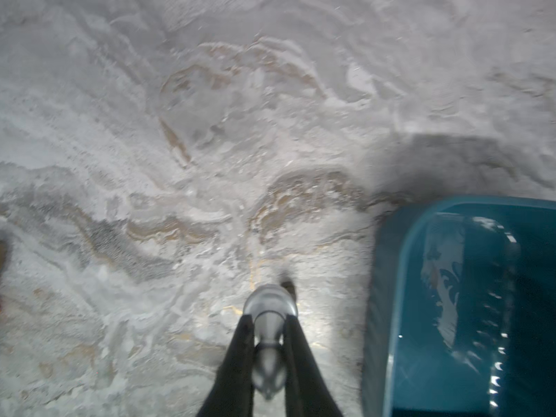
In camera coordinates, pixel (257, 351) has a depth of 8.3 centimeters.
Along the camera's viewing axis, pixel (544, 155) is 23.2 centimeters out.
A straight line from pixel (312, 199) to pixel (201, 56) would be 16.5 centimeters long.
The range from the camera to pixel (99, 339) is 23.1 centimeters.
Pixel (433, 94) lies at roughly 22.2 centimeters from the camera.
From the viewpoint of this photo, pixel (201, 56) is 21.1 centimeters away.
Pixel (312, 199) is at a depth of 22.7 centimeters.
